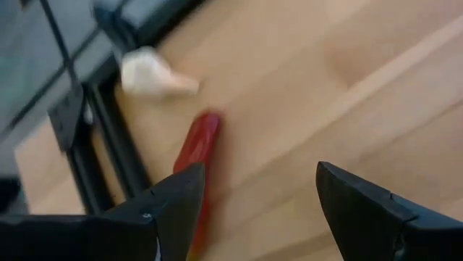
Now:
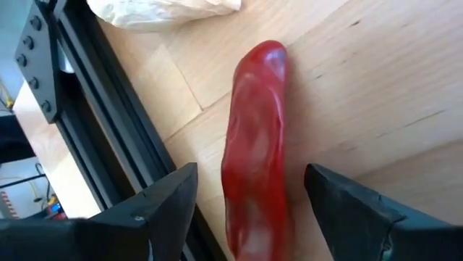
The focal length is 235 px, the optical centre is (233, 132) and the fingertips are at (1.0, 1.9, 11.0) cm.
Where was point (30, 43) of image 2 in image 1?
[67, 103]
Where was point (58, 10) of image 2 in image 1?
[95, 87]
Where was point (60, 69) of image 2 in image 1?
[82, 119]
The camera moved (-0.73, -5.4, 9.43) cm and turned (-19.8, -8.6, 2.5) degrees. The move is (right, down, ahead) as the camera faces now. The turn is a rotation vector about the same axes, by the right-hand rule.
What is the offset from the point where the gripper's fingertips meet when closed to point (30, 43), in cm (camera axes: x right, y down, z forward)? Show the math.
Same point in image 1: (67, 103)
Lens distortion: small
With the camera's turn undone = (67, 103) rotated by (19.8, 8.6, -2.5) degrees = (99, 27)
Parallax in x = 99 - 30 = 69 px
Pixels from centre = 99 - 233 = -134 px
Depth = (focal length * move right - pixels from centre * move ahead) / parallax = (235 * (-0.73) - (-134) * 9.43) / 69 = (-171.55 - (-1263.62)) / 69 = 1092.07 / 69 = 15.8 cm
Right of the camera ≈ -13.9 cm
Down from the camera ≈ -6.0 cm
Offset = (right, down, depth) - fingertips = (-13.9, -6.0, 15.8) - (1.0, 1.9, 11.0) = (-14.9, -7.9, 4.8) cm
Between the fingers? no
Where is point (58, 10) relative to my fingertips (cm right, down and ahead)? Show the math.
Same point in image 1: (95, 87)
Lens distortion: small
With the camera's turn undone = (95, 87) rotated by (19.8, 8.6, -2.5) degrees = (121, 7)
Parallax in x = 121 - 58 = 63 px
Pixels from centre = 121 - 233 = -112 px
Depth = (focal length * move right - pixels from centre * move ahead) / parallax = (235 * (-0.73) - (-112) * 9.43) / 63 = (-171.55 - (-1056.16)) / 63 = 884.61 / 63 = 14.0 cm
Right of the camera = (x - centre x) * depth / focal length = (58 - 233) * 14.0 / 235 = -10.4 cm
Down from the camera = (y - centre y) * depth / focal length = (10 - 132) * 14.0 / 235 = -7.3 cm
Offset = (right, down, depth) - fingertips = (-10.4, -7.3, 14.0) - (1.0, 1.9, 11.0) = (-11.4, -9.2, 3.0) cm
Between the fingers? no
